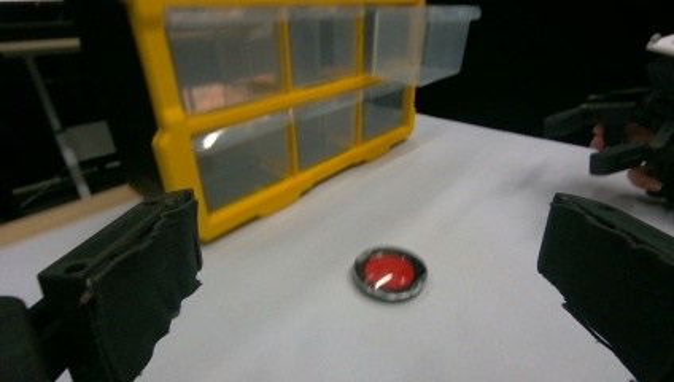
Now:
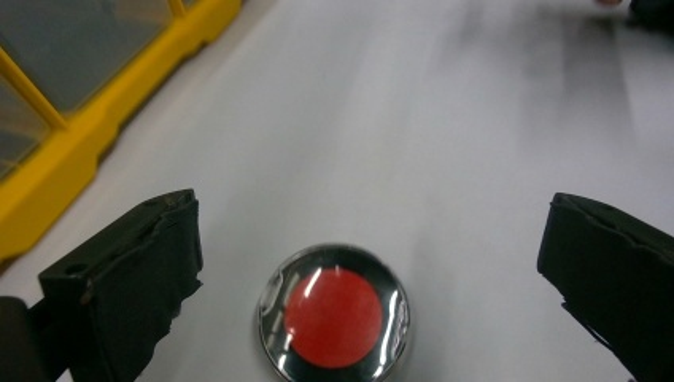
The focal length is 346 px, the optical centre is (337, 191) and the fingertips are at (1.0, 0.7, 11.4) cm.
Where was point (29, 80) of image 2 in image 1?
[294, 152]
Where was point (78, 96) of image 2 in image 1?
[307, 165]
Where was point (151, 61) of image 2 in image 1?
[337, 160]
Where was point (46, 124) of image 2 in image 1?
[289, 171]
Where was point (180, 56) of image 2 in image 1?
[350, 163]
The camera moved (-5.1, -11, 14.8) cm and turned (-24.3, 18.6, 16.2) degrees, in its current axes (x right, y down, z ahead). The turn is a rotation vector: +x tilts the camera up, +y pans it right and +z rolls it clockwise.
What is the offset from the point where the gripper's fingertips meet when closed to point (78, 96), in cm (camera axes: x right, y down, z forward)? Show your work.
Match in image 1: (307, 165)
Lens distortion: small
Corrected for the turn = (307, 165) rotated by (24.3, -18.6, -16.2) degrees = (141, 23)
Shift in y = 23 - 96 = -73 px
Pixels from centre = 23 - 191 = -168 px
Depth = (focal length · move down - pixels from centre · move ahead) / shift = (346 · (-11) - (-168) · 14.8) / (-73) = (-3806 - (-2486.4)) / (-73) = -1319.6 / (-73) = 18.1 cm
Right of the camera ≈ -13.7 cm
Down from the camera ≈ -5.0 cm
From the fingertips = (right, down, depth) - fingertips = (-13.7, -5.0, 18.1) - (1.0, 0.7, 11.4) = (-14.7, -5.7, 6.7) cm
If I closed now, would that point be between the fingertips? no
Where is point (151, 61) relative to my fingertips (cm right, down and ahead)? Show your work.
Match in image 1: (337, 160)
Lens distortion: small
Corrected for the turn = (337, 160) rotated by (24.3, -18.6, -16.2) degrees = (177, 9)
Shift in y = 9 - 61 = -52 px
Pixels from centre = 9 - 191 = -182 px
Depth = (focal length · move down - pixels from centre · move ahead) / shift = (346 · (-11) - (-182) · 14.8) / (-52) = (-3806 - (-2693.6)) / (-52) = -1112.4 / (-52) = 21.4 cm
Right of the camera = (x - centre x) · depth / focal length = (151 - 337) · 21.4 / 346 = -11.5 cm
Down from the camera = (y - centre y) · depth / focal length = (61 - 191) · 21.4 / 346 = -8.0 cm
From the fingertips = (right, down, depth) - fingertips = (-11.5, -8.0, 21.4) - (1.0, 0.7, 11.4) = (-12.5, -8.7, 10.0) cm
If I closed now, would that point be between the fingertips? no
